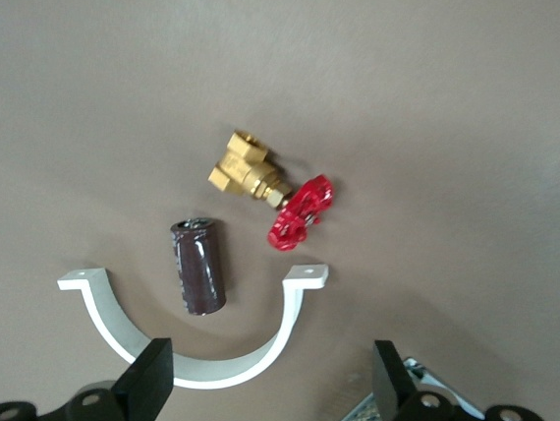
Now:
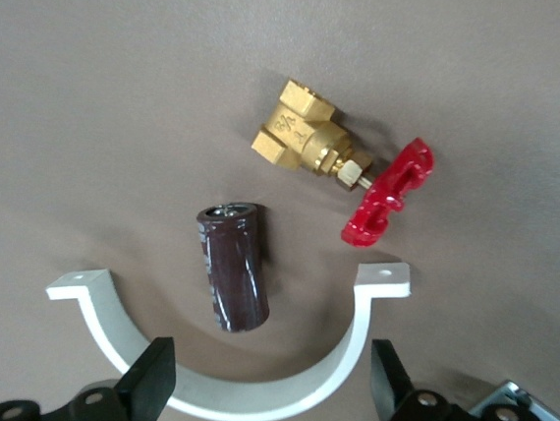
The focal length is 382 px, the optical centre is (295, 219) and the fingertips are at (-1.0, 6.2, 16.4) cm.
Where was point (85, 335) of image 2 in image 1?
[86, 319]
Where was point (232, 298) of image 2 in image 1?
[195, 289]
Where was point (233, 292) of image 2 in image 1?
[196, 285]
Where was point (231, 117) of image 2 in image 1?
[197, 155]
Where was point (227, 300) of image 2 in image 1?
[192, 290]
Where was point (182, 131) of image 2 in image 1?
[160, 165]
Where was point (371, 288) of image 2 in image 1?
[295, 281]
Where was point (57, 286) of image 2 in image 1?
[65, 279]
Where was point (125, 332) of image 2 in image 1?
[116, 317]
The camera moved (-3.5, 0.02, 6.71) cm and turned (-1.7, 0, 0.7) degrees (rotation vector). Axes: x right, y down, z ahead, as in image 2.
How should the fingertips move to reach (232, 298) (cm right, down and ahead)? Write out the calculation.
Same point in image 1: (195, 289)
Lens distortion: small
Corrected for the turn = (195, 289) rotated by (1.7, 0, -0.7) degrees = (196, 279)
Disparity in x = 196 - 232 = -36 px
Pixels from centre = 196 - 295 = -99 px
Depth = (focal length × move right - pixels from centre × move ahead) / disparity = (382 × (-3.5) - (-99) × 6.71) / (-36) = (-1337 - (-664.29)) / (-36) = -672.71 / (-36) = 18.7 cm
Right of the camera = (x - centre x) × depth / focal length = (232 - 295) × 18.7 / 382 = -3.1 cm
Down from the camera = (y - centre y) × depth / focal length = (298 - 219) × 18.7 / 382 = 3.9 cm
Offset = (right, down, depth) - fingertips = (-3.1, 3.9, 18.7) - (-1.0, 6.2, 16.4) = (-2.1, -2.3, 2.3) cm
If I closed now, would that point be between the fingertips? no
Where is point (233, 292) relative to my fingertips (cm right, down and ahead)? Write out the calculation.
Same point in image 1: (196, 285)
Lens distortion: small
Corrected for the turn = (196, 285) rotated by (1.7, 0, -0.7) degrees = (197, 275)
Disparity in x = 197 - 233 = -36 px
Pixels from centre = 197 - 295 = -98 px
Depth = (focal length × move right - pixels from centre × move ahead) / disparity = (382 × (-3.5) - (-98) × 6.71) / (-36) = (-1337 - (-657.58)) / (-36) = -679.42 / (-36) = 18.9 cm
Right of the camera = (x - centre x) × depth / focal length = (233 - 295) × 18.9 / 382 = -3.1 cm
Down from the camera = (y - centre y) × depth / focal length = (292 - 219) × 18.9 / 382 = 3.6 cm
Offset = (right, down, depth) - fingertips = (-3.1, 3.6, 18.9) - (-1.0, 6.2, 16.4) = (-2.1, -2.6, 2.5) cm
If I closed now, would that point be between the fingertips? no
